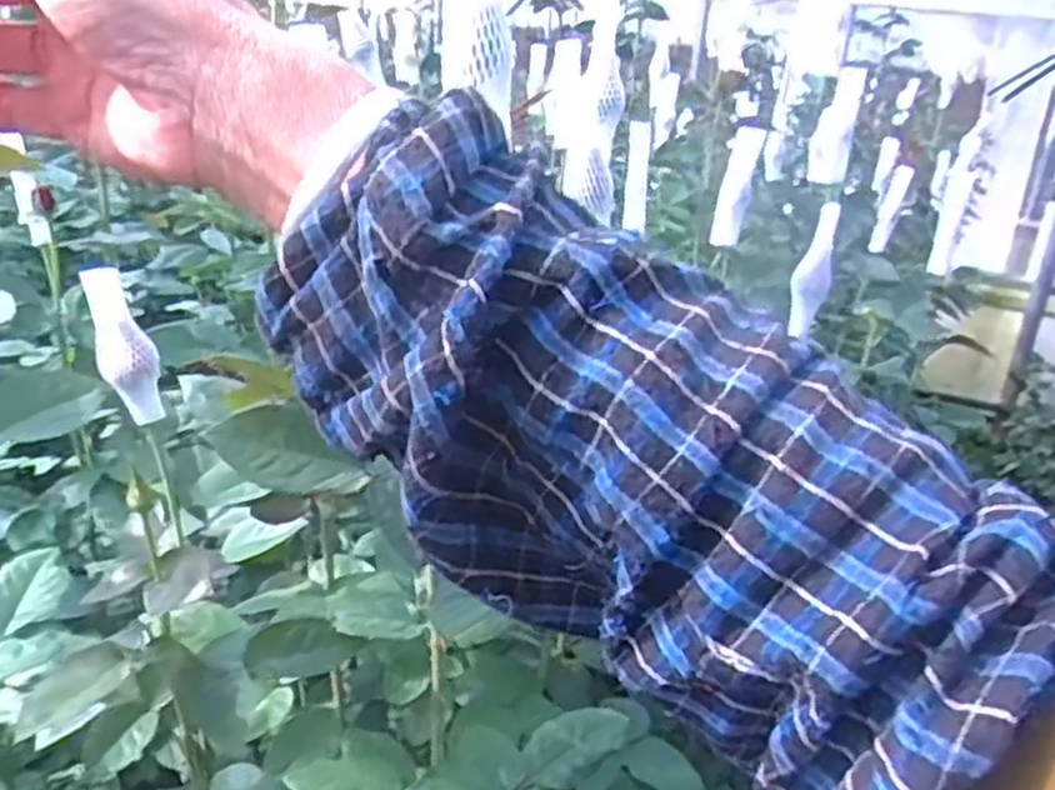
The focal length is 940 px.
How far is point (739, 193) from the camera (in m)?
0.830
